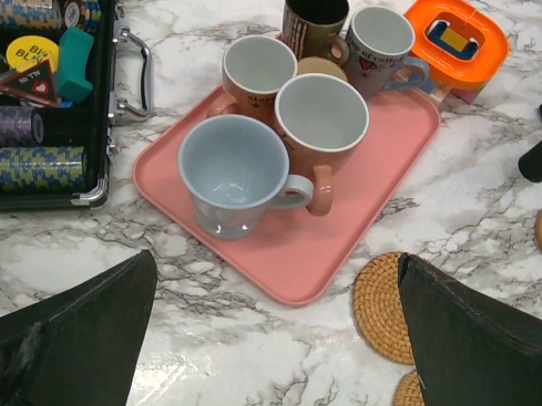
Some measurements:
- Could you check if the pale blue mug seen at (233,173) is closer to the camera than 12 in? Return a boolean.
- False
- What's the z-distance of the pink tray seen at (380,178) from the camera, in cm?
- Approximately 46.7 cm.
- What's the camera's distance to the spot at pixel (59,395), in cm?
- Approximately 9.1 cm.
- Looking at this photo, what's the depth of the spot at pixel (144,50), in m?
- Approximately 0.487 m.
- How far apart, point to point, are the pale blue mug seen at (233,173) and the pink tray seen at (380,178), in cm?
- Approximately 16.8 cm.
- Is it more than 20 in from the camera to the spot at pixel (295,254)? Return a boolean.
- False
